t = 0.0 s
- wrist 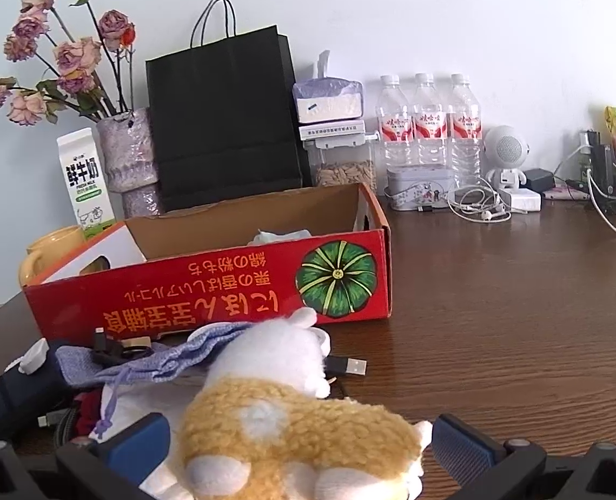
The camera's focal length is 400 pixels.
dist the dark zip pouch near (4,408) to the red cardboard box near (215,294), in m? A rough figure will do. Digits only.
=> 0.18
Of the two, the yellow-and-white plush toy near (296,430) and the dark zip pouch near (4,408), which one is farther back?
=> dark zip pouch
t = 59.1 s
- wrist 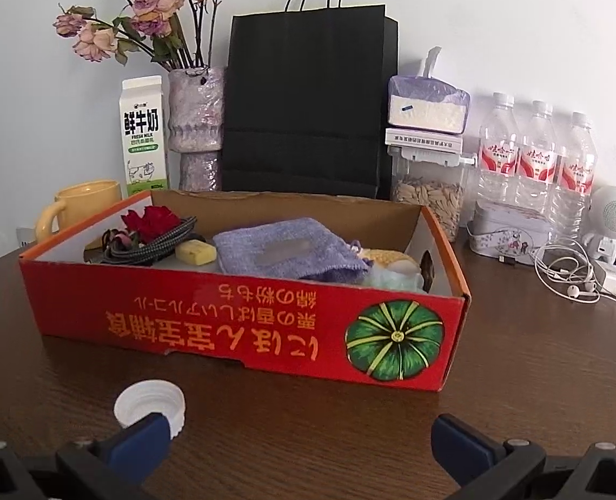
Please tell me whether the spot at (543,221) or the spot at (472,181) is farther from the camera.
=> spot at (472,181)
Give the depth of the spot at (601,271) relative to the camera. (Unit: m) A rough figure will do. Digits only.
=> 0.43
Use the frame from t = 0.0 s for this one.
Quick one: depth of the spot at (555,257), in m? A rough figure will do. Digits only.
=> 0.39
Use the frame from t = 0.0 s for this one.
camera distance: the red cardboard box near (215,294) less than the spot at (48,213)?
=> Yes.
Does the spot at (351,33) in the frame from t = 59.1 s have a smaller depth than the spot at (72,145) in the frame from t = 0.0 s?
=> Yes.
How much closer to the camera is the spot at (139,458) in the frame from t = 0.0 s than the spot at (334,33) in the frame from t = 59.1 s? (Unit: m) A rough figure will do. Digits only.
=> 0.43
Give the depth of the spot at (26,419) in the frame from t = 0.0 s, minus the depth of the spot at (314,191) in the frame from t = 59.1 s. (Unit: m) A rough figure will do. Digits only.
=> -0.39
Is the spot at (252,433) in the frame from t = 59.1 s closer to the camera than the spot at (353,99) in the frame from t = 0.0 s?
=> Yes.
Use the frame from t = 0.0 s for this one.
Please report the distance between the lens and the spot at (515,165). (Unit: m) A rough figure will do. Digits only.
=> 0.65
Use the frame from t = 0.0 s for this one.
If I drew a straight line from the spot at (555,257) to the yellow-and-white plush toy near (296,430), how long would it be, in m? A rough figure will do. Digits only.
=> 0.39
